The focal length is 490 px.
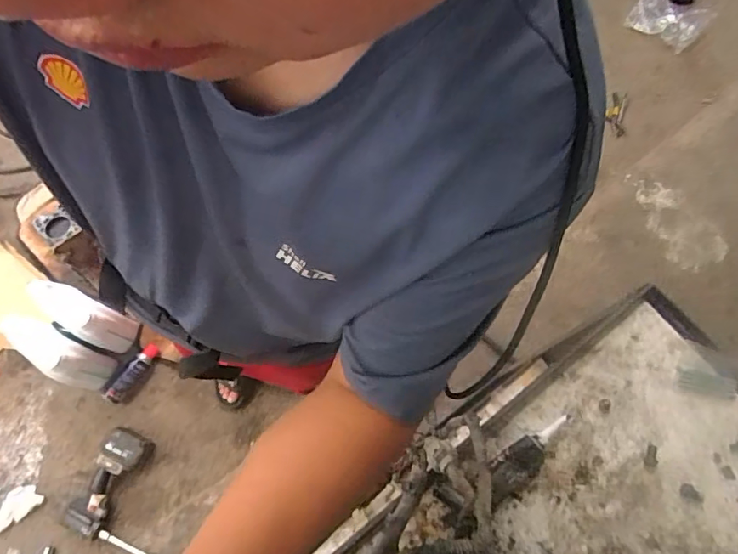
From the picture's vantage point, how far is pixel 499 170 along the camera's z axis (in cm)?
24.7

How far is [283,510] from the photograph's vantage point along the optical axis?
32.7cm

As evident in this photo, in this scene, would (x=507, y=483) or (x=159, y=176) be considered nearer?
(x=159, y=176)

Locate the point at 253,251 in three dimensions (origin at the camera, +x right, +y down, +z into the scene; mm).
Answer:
(-76, -17, 325)

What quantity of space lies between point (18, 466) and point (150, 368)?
432mm

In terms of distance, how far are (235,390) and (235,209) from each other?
1241 mm

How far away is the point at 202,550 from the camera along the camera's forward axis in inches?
12.26

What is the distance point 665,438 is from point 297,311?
1.608 feet

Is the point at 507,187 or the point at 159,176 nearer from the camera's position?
the point at 507,187

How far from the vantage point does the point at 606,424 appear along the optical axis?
0.602 meters

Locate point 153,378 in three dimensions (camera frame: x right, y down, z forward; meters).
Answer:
(-0.654, 0.308, 1.497)

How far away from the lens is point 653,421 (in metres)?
0.602

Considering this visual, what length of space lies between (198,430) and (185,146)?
1.346 m

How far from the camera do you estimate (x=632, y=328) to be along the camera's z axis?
643 millimetres

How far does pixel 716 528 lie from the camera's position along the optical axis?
1.829 feet

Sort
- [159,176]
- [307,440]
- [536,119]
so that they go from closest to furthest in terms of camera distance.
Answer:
[536,119]
[159,176]
[307,440]

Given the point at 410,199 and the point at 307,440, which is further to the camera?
the point at 307,440

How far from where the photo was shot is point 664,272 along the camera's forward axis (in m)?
1.771

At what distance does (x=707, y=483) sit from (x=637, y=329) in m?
0.191

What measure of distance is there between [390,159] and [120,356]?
144.1cm

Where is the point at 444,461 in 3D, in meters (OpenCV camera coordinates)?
(0.083, 0.203, 0.541)

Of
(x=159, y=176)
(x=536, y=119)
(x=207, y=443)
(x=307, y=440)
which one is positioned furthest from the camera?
(x=207, y=443)

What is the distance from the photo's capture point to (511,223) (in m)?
0.260
